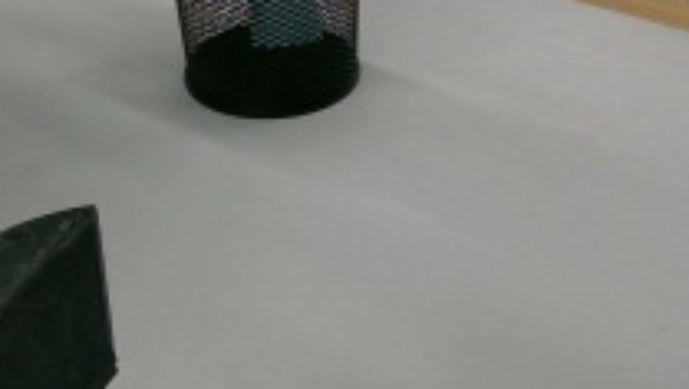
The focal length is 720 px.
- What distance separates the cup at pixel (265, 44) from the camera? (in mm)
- About 295 mm.
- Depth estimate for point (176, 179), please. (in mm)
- About 279 mm.
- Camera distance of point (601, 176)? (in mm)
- About 280 mm.
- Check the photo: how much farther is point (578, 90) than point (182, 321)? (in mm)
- About 109 mm.
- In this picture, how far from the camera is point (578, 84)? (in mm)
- About 337 mm.
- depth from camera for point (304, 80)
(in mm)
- About 308 mm.
